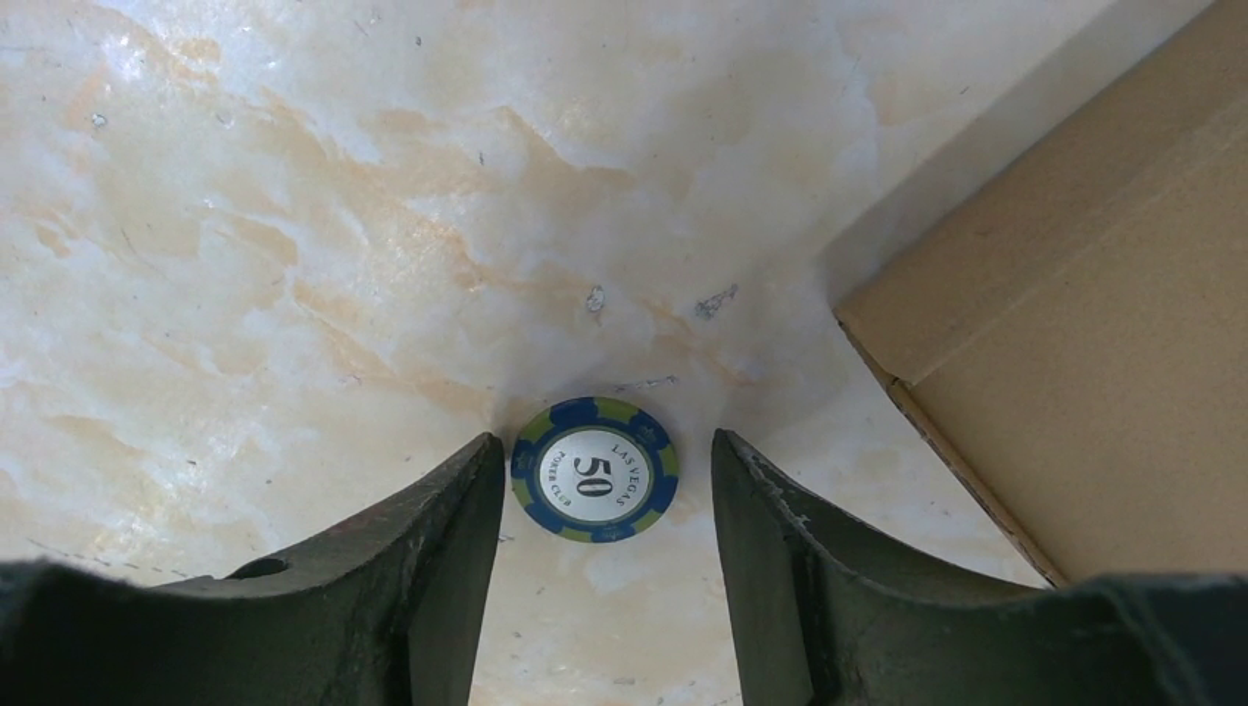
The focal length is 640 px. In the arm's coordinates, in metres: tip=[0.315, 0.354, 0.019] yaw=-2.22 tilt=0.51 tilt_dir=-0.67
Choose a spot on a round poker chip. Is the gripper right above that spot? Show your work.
Round poker chip: at (595, 471)
Going straight down, the gripper lands at: (607, 444)
Offset right in the picture ≈ -0.003 m
Offset up in the picture ≈ -0.005 m
Picture right, in the arm's axes = (cos(yaw), sin(yaw)) = (cos(-2.22), sin(-2.22)) = (-0.605, -0.797)
Picture up, in the arm's axes = (-sin(yaw), cos(yaw)) = (0.797, -0.605)
Move = offset right × picture right + offset up × picture up = -0.003 × (-0.605, -0.797) + (-0.005) × (0.797, -0.605) = (-0.002, 0.005) m
New position = tip + move = (0.315, 0.354) + (-0.002, 0.005) = (0.313, 0.359) m
Length of the move = √((-0.002)² + 0.005²) = 0.005 m
Lined up (within 0.02 m)? 0.005 < 0.02, so yes
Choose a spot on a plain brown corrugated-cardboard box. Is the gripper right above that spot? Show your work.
Plain brown corrugated-cardboard box: at (1047, 330)
Going straight down, the gripper lands at: (607, 444)
Offset right in the picture ≈ 0.096 m
Offset up in the picture ≈ 0.030 m
Picture right, in the arm's axes = (cos(yaw), sin(yaw)) = (cos(-2.22), sin(-2.22)) = (-0.605, -0.797)
Picture up, in the arm's axes = (-sin(yaw), cos(yaw)) = (0.797, -0.605)
Move = offset right × picture right + offset up × picture up = 0.096 × (-0.605, -0.797) + 0.030 × (0.797, -0.605) = (-0.034, -0.095) m
New position = tip + move = (0.315, 0.354) + (-0.034, -0.095) = (0.281, 0.259) m
Length of the move = √((-0.034)² + (-0.095)²) = 0.101 m
Lined up (within 0.02 m)? 0.101 ≥ 0.02, so no
